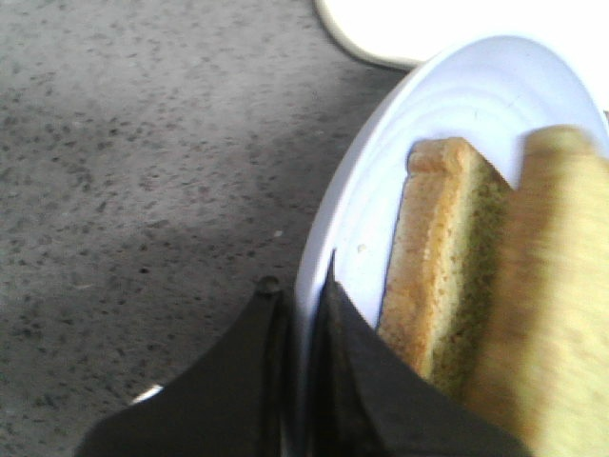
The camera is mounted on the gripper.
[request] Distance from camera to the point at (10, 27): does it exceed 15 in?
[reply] no
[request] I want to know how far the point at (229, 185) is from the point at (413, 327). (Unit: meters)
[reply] Best guess: 0.086 m.
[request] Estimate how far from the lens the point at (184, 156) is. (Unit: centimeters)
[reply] Around 17.6 cm.
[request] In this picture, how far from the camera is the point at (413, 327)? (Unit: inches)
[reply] I'd estimate 6.1 in.
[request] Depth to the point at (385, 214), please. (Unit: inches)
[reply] Depth: 7.0 in.
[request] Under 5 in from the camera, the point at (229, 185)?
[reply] no
